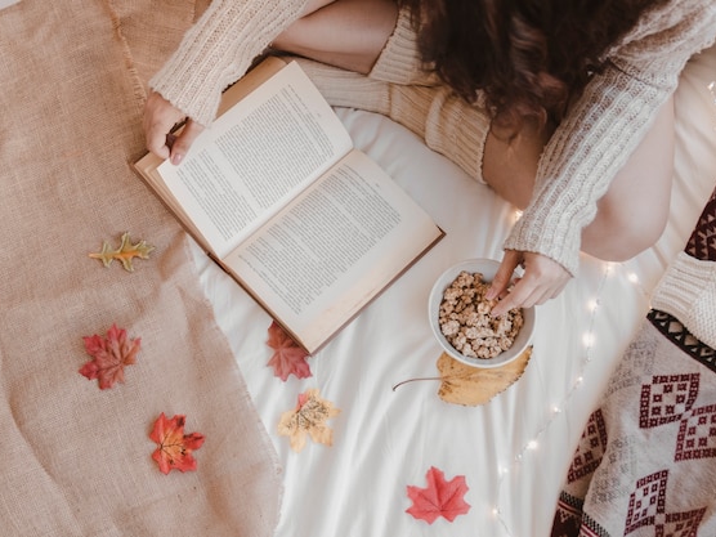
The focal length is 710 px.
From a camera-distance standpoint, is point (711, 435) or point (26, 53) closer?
point (711, 435)

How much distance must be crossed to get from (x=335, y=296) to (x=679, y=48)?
22.7 inches

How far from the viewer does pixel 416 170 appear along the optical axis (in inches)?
47.5

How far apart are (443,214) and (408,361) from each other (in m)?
0.25

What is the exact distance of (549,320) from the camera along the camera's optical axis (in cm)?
112

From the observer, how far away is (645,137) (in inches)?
38.5

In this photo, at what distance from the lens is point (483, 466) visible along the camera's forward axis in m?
1.06

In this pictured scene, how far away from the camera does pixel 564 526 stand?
103 cm

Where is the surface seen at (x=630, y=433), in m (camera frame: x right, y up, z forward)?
(0.39, -0.24, 1.03)

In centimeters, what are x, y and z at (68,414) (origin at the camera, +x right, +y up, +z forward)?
(-44, -22, 109)

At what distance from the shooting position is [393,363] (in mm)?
1109

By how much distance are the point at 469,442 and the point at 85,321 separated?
63 cm

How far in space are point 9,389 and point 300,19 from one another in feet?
2.39

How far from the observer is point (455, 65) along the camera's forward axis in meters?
0.75

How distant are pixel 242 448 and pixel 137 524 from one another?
19 centimetres

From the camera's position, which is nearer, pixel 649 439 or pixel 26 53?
pixel 649 439

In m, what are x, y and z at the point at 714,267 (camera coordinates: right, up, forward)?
(0.54, 0.00, 1.08)

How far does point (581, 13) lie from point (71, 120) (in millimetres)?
889

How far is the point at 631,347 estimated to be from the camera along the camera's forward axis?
1085 mm

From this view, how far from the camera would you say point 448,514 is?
103cm
